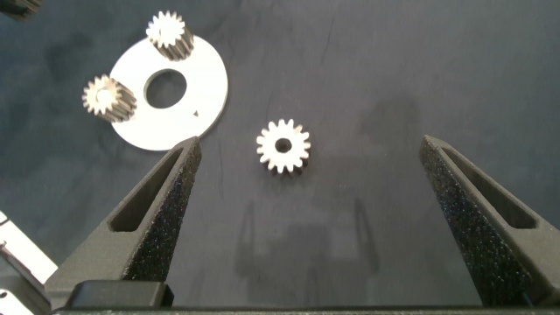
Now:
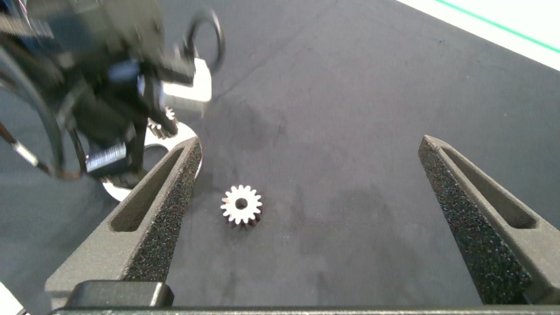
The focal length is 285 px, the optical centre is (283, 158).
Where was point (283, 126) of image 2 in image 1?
[334, 34]
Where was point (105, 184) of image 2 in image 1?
[114, 124]
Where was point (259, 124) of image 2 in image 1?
[300, 33]
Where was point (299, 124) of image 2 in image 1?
[357, 30]
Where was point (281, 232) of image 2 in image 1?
[335, 179]
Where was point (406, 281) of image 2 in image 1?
hidden
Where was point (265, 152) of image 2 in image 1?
[310, 73]
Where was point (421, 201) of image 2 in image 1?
[534, 136]
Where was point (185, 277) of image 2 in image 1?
[220, 235]
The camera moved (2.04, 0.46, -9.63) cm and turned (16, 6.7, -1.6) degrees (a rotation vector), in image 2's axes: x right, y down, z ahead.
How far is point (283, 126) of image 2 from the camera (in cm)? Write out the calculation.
Match in image 1: (334, 34)
Lens distortion: small
Corrected for the turn = (334, 34) rotated by (-16, -6.7, 1.6) degrees = (300, 122)
Parallax in x = 300 - 283 = 17 px
Pixels from centre = 300 - 283 = 17 px
Depth = (focal length × move right - pixels from centre × move ahead) / parallax = (285 × 2.04 - 17 × (-9.63)) / 17 = (581.4 - (-163.71)) / 17 = 745.11 / 17 = 43.8 cm
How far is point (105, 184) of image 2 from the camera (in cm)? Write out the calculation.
Match in image 1: (114, 124)
Lens distortion: small
Corrected for the turn = (114, 124) rotated by (-16, -6.7, 1.6) degrees = (65, 199)
Parallax in x = 65 - 105 = -40 px
Pixels from centre = 65 - 283 = -218 px
Depth = (focal length × move right - pixels from centre × move ahead) / parallax = (285 × 2.04 - (-218) × (-9.63)) / (-40) = (581.4 - 2099.34) / (-40) = -1517.94 / (-40) = 37.9 cm
